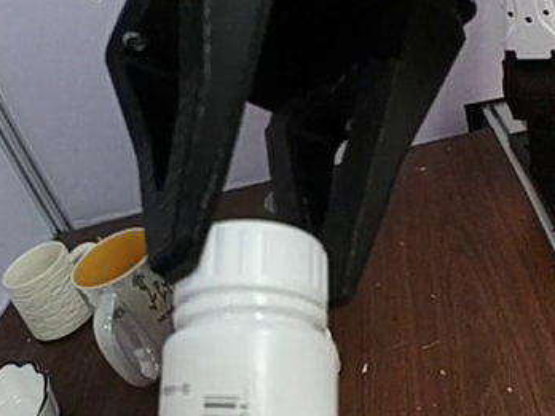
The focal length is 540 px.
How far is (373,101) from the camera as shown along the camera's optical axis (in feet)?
0.39

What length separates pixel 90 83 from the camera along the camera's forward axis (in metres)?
0.78

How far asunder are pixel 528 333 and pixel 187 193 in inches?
14.92

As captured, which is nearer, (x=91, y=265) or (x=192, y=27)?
(x=192, y=27)

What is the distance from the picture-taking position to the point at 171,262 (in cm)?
9.0

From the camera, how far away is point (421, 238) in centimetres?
53.7

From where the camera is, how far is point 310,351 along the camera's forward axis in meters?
0.09

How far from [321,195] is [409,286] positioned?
369 mm

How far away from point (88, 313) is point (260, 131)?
365 millimetres

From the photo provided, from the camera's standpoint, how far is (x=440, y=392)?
1.222ft

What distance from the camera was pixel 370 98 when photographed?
0.12 metres

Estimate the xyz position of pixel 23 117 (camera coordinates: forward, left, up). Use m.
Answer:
(0.826, 0.426, 0.155)

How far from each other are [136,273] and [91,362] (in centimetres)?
17.6

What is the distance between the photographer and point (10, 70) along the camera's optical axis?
2.563ft

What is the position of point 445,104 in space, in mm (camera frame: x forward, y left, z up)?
(747, -245, 150)

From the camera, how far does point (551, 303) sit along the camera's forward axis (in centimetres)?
40.3

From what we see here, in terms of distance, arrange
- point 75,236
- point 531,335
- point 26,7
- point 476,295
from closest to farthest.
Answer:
point 531,335, point 476,295, point 26,7, point 75,236

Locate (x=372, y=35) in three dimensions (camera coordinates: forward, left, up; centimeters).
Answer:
(12.8, -2.4, 4.3)

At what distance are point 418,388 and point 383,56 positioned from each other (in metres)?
0.32

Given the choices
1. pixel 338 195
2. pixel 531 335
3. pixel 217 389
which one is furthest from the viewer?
pixel 531 335

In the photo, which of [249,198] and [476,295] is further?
[249,198]

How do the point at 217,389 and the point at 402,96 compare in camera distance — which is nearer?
the point at 217,389

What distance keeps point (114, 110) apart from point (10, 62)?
7.78 inches
